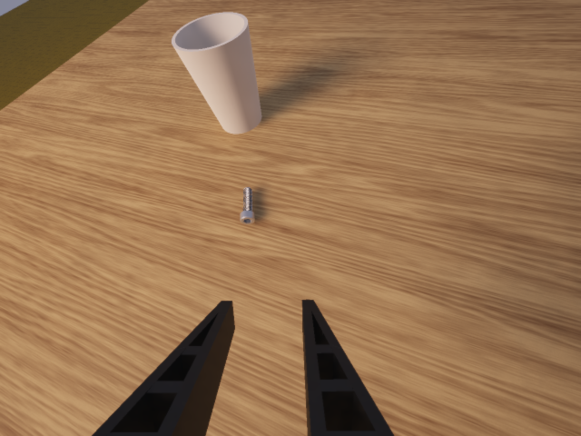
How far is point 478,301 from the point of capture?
0.535 ft

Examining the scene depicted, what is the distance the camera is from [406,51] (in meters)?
0.319

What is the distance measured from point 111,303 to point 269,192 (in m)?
0.153

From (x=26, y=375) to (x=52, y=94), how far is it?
1.360 feet

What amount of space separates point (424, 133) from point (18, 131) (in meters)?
0.514

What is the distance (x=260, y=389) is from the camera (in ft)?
0.510

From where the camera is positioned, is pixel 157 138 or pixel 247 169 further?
pixel 157 138

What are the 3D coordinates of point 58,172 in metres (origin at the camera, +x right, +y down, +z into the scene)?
(-0.265, -0.052, 0.293)

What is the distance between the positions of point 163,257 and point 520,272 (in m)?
0.260

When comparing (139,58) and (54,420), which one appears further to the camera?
(139,58)

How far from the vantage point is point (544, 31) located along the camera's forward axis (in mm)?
300

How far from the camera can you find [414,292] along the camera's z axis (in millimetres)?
171

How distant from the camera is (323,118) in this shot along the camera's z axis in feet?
0.905

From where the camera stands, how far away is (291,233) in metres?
0.208

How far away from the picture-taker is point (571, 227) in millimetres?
179

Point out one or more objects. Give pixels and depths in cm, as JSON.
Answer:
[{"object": "bolt", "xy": [248, 207], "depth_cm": 21.6}, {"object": "cup", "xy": [222, 67], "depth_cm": 21.6}]

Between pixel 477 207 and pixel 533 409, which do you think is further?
pixel 477 207

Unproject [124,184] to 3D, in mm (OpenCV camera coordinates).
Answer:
(-172, -34, 267)
